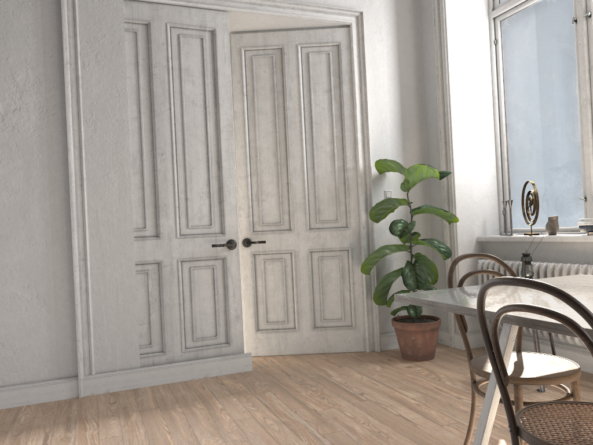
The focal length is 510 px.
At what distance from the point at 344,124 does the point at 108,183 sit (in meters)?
2.00

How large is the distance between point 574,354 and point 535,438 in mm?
2530

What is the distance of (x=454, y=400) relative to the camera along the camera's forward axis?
10.2ft

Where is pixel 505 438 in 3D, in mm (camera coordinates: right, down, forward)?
(1031, 1040, 2529)

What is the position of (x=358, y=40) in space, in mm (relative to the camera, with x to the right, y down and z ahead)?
(533, -1612, 4436)

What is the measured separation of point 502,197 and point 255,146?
220cm

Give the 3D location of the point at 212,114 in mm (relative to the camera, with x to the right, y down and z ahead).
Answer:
(-655, -874, 3994)

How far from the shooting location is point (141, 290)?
12.3 ft

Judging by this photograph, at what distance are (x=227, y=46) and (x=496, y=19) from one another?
236 cm

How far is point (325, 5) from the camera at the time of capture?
14.2 feet

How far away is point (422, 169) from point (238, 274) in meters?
1.65

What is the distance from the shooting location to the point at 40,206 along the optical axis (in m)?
3.49

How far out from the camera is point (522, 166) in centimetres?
431

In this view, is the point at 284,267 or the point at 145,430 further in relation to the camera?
the point at 284,267

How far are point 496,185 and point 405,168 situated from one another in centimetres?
95

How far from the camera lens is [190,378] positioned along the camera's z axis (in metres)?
3.81

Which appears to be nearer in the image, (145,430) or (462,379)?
(145,430)

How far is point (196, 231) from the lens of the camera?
3923mm

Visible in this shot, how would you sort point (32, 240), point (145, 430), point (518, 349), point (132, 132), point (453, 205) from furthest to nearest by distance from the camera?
point (453, 205), point (132, 132), point (32, 240), point (145, 430), point (518, 349)

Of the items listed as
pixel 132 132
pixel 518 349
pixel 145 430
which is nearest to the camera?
pixel 518 349

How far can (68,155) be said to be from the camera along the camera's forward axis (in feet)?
11.5

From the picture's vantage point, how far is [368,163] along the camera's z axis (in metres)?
4.42
